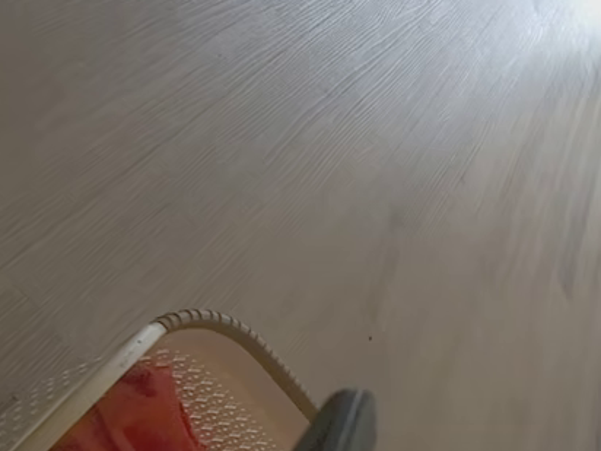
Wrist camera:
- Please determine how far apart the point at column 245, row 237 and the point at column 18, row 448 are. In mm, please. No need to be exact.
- ~403 mm
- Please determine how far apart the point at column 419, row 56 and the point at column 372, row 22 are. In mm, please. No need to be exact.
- ~124 mm
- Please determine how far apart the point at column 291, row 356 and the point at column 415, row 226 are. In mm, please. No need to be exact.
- ~338 mm
